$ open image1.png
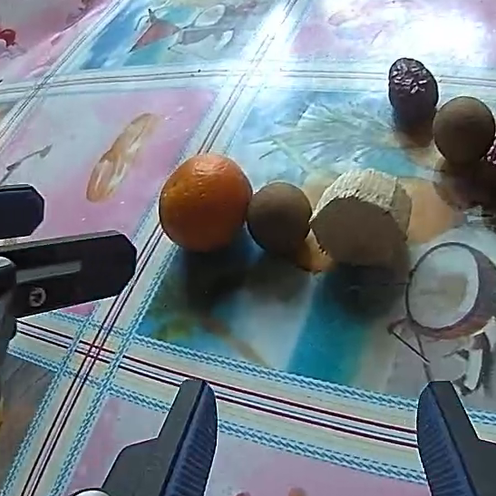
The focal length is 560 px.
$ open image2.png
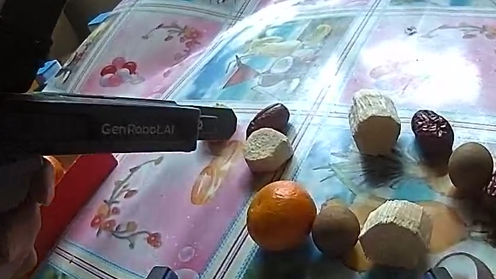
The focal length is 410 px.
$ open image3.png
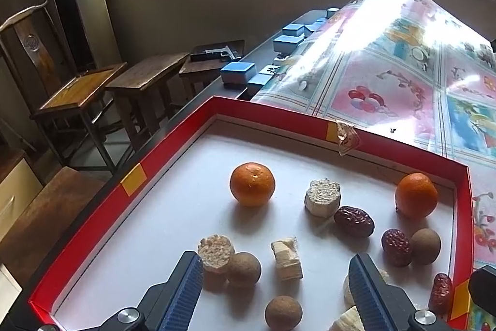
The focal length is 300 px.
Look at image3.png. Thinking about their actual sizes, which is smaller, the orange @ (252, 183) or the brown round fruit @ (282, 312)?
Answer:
The brown round fruit.
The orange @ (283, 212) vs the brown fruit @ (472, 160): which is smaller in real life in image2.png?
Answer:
The brown fruit.
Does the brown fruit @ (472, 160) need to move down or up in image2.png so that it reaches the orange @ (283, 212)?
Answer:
Down.
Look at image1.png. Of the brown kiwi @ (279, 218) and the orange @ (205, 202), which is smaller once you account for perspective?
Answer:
The brown kiwi.
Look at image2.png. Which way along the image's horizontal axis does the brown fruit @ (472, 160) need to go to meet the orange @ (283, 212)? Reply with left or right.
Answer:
Left.
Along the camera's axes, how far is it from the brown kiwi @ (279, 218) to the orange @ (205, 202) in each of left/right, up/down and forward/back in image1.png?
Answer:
2.4 cm to the left / 0.5 cm up / 0.0 cm back.
